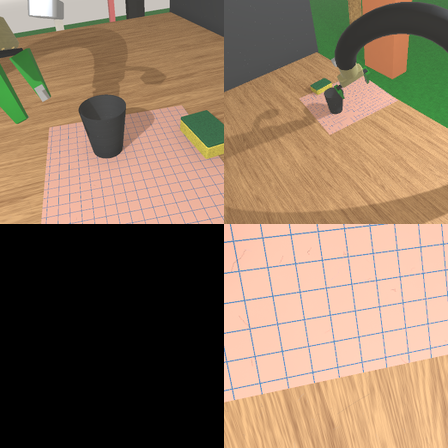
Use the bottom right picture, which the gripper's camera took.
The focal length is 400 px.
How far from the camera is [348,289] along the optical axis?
277 mm

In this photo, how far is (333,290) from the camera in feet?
0.900

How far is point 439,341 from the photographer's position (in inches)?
11.91

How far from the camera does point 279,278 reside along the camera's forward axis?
263mm

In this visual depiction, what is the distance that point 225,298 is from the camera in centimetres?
25.3

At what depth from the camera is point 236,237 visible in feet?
0.829

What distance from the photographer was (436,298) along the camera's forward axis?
299 millimetres
